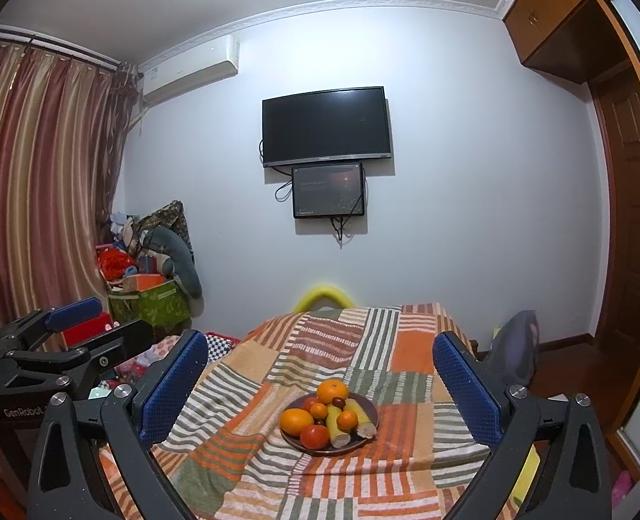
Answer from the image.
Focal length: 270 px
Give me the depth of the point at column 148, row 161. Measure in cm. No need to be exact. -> 168 cm from the camera.
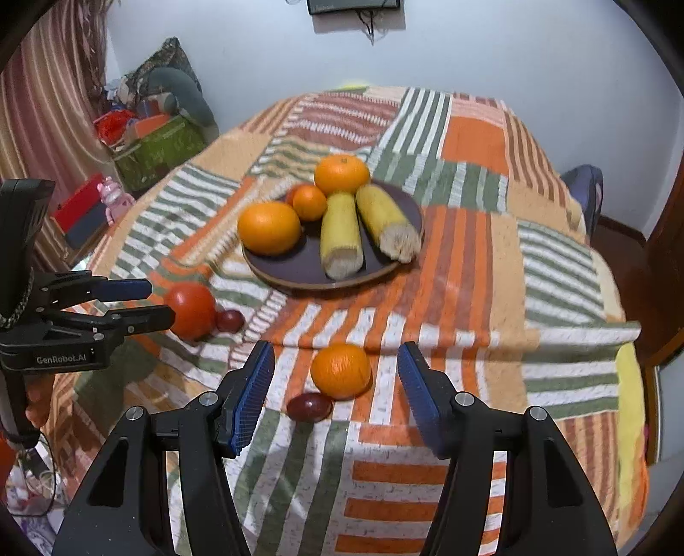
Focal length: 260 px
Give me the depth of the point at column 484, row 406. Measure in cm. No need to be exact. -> 7 cm from the camera.
